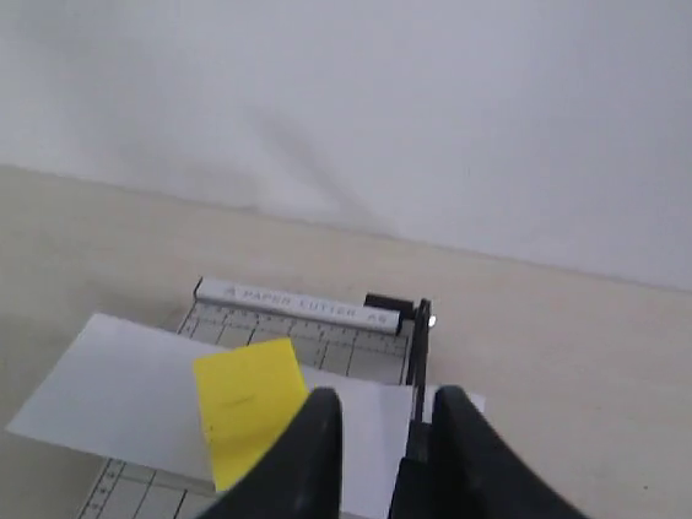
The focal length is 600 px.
My fingers vs the cutter blade located at <421, 356>: how far apart, left to right? Answer: 0.027m right
Based on this wrist cam shot, is the white paper located at <123, 393> left of where the TCP is now? (yes/no) Answer: yes
For the next grasp on the yellow cube located at <249, 405>, shift left or shift right? Answer: left
How much further along its pointing direction must the tool tip go to reach the level of the white paper located at <123, 393>? Answer: 0.258m
